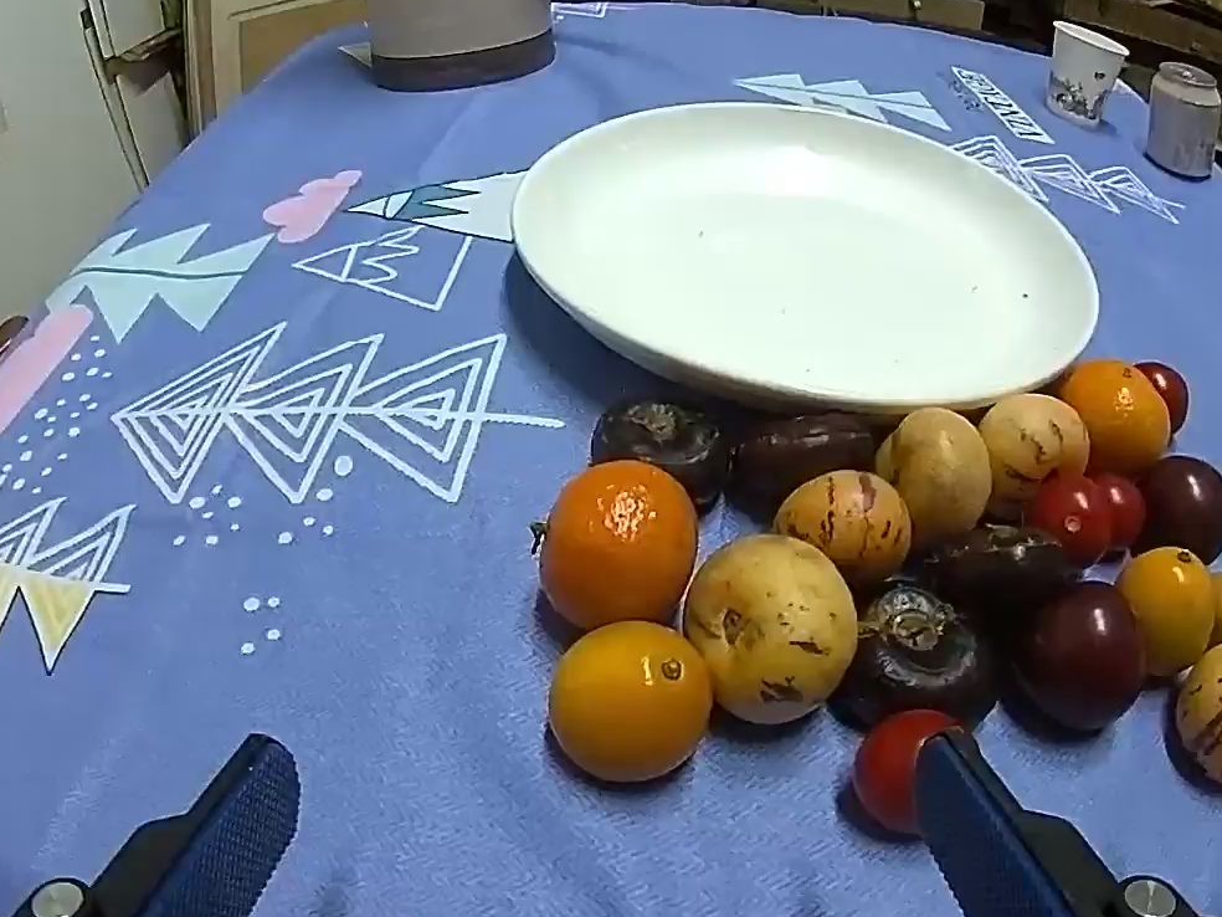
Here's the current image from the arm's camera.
the on-screen vertical direction for getting the empty white plate at column 805, row 255 to the red tomato at column 892, row 768 is down
The side of the image the small orange at column 629, row 697 must move toward to reach the red tomato at column 892, row 768 is the right.
toward the small orange at column 629, row 697, the camera-relative depth direction for the empty white plate at column 805, row 255: closer
Relative to the red tomato at column 892, row 768, the empty white plate at column 805, row 255 in camera depth is farther.
